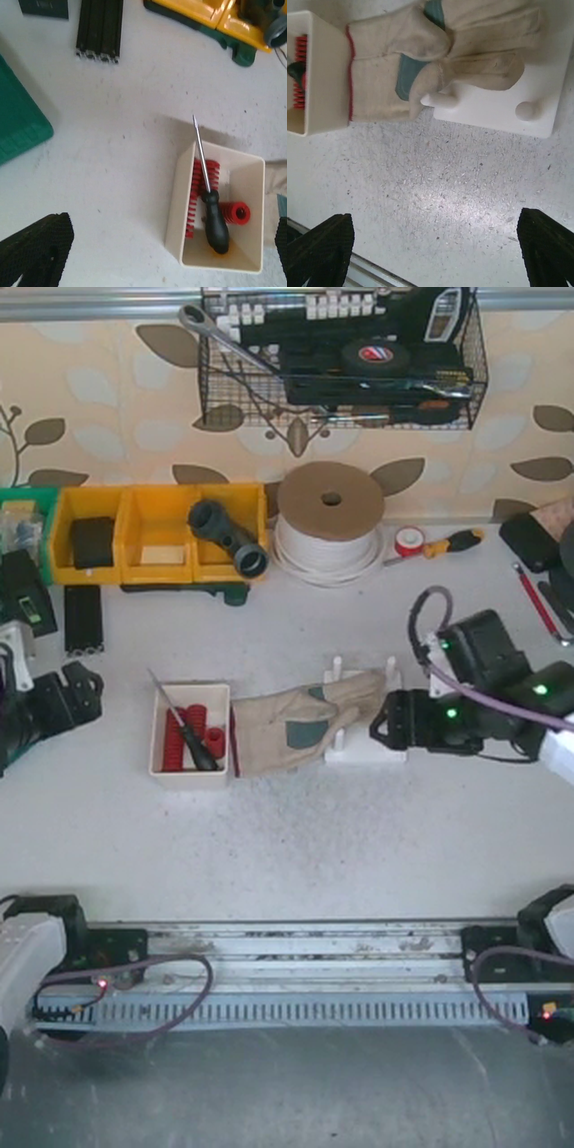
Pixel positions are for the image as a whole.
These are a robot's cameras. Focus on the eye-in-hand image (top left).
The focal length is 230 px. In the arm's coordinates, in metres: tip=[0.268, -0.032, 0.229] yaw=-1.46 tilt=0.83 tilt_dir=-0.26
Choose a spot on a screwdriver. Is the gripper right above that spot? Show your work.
Screwdriver: at (213, 215)
Where the gripper would land: (113, 223)
Error right in the picture ≈ 0.120 m
Error up in the picture ≈ 0.010 m
Picture right, in the arm's axes = (cos(yaw), sin(yaw)) = (cos(-1.46), sin(-1.46)) = (0.111, -0.994)
Picture up, in the arm's axes = (-sin(yaw), cos(yaw)) = (0.994, 0.111)
Move = error right × picture right + error up × picture up = 0.120 × (0.111, -0.994) + 0.010 × (0.994, 0.111) = (0.023, -0.118) m
New position = tip + move = (0.268, -0.032) + (0.023, -0.118) = (0.291, -0.150) m
Distance to move = √(0.023² + (-0.118)²) = 0.120 m
Lined up (within 0.02 m)? 0.120 ≥ 0.02, so no
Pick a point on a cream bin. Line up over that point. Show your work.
Cream bin: at (245, 179)
Where the gripper would land: (113, 223)
Error right in the picture ≈ 0.177 m
Error up in the picture ≈ 0.060 m
Picture right, in the arm's axes = (cos(yaw), sin(yaw)) = (cos(-1.46), sin(-1.46)) = (0.111, -0.994)
Picture up, in the arm's axes = (-sin(yaw), cos(yaw)) = (0.994, 0.111)
Move = error right × picture right + error up × picture up = 0.177 × (0.111, -0.994) + 0.060 × (0.994, 0.111) = (0.079, -0.169) m
New position = tip + move = (0.268, -0.032) + (0.079, -0.169) = (0.347, -0.201) m
Distance to move = √(0.079² + (-0.169)²) = 0.187 m
Lined up to begin with (within 0.02 m)? 0.187 ≥ 0.02, so no
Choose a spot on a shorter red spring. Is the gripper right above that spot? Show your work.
Shorter red spring: at (238, 213)
Where the gripper would land: (113, 223)
Error right in the picture ≈ 0.160 m
Error up in the picture ≈ 0.013 m
Picture right, in the arm's axes = (cos(yaw), sin(yaw)) = (cos(-1.46), sin(-1.46)) = (0.111, -0.994)
Picture up, in the arm's axes = (-sin(yaw), cos(yaw)) = (0.994, 0.111)
Move = error right × picture right + error up × picture up = 0.160 × (0.111, -0.994) + 0.013 × (0.994, 0.111) = (0.031, -0.158) m
New position = tip + move = (0.268, -0.032) + (0.031, -0.158) = (0.299, -0.190) m
Distance to move = √(0.031² + (-0.158)²) = 0.161 m
Lined up (within 0.02 m)? 0.161 ≥ 0.02, so no
